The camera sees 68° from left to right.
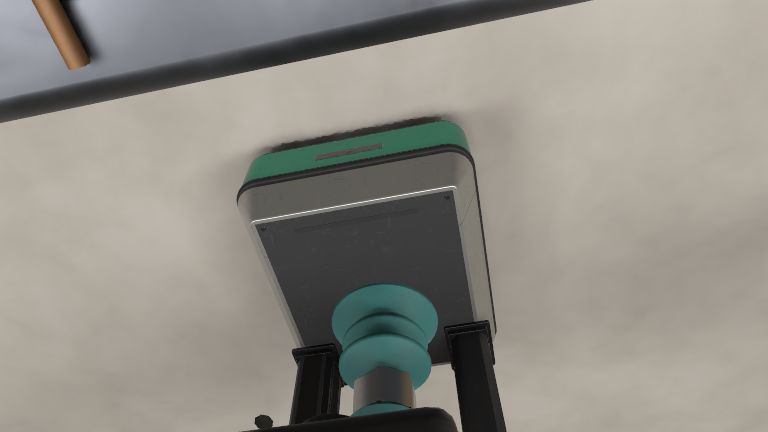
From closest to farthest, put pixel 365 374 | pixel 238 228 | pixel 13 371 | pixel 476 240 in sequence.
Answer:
1. pixel 365 374
2. pixel 476 240
3. pixel 238 228
4. pixel 13 371

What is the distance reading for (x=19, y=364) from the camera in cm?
168.5

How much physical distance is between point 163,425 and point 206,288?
646 millimetres

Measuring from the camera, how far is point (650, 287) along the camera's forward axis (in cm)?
152.2

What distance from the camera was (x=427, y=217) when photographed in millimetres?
1085

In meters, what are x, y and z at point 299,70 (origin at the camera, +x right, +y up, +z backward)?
(-0.176, 0.303, -1.177)

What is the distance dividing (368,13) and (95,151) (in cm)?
117.3

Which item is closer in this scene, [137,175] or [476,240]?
[476,240]

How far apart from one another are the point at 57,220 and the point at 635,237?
1438 mm

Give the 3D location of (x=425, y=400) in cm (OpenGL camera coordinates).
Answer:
(13.1, -58.3, -178.7)

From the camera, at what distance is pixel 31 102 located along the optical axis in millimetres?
334

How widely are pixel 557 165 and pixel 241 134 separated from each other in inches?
28.48

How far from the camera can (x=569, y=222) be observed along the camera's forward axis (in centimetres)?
140.0

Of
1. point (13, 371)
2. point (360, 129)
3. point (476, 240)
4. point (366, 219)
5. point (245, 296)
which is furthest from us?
point (13, 371)

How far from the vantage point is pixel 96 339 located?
1626 mm

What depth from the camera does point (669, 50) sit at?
1157 mm

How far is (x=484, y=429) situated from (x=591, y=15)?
0.82 m

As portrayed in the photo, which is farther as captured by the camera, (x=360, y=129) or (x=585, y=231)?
(x=585, y=231)

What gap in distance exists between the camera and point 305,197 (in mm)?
1090

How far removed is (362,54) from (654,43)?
0.59 metres

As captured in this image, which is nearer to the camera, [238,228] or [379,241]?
[379,241]

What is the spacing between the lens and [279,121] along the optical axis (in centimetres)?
124.3

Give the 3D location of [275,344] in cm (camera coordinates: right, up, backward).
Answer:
(-31.5, -37.3, -164.1)
